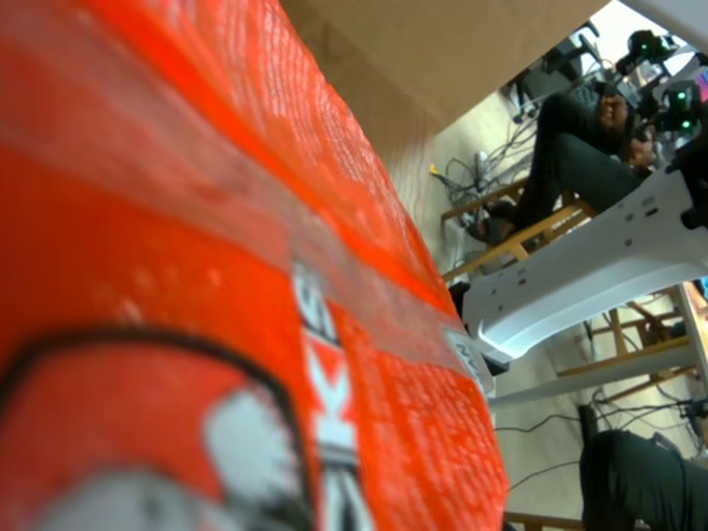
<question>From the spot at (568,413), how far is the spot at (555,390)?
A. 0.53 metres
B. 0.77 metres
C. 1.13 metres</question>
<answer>A. 0.53 metres</answer>
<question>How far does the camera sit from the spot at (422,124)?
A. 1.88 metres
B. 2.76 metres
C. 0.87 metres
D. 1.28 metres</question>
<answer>C. 0.87 metres</answer>
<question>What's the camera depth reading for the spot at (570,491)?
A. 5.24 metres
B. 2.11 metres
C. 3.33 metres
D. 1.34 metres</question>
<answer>B. 2.11 metres</answer>
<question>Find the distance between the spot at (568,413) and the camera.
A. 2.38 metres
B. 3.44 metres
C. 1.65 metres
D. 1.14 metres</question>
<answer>A. 2.38 metres</answer>
